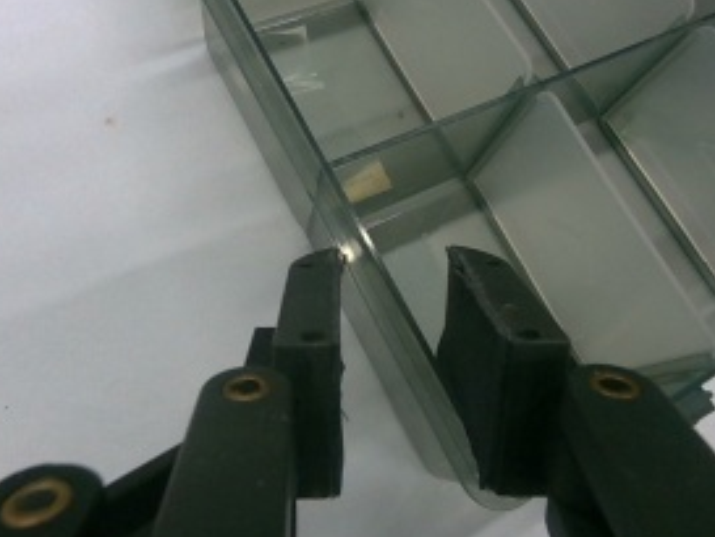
| the surface at <121, 19> depth (centimeters) | 15.2 |
| shallower of the surface at <603, 17> and the surface at <504, 315> | surface at <504, 315> |
| farther one between the surface at <627, 213> and the surface at <601, 72> | surface at <601, 72> |
| camera-to-surface at <72, 216> distance (centimeters) | 13.3 |
| camera depth of the surface at <386, 517> (centimeters) | 12.5 |
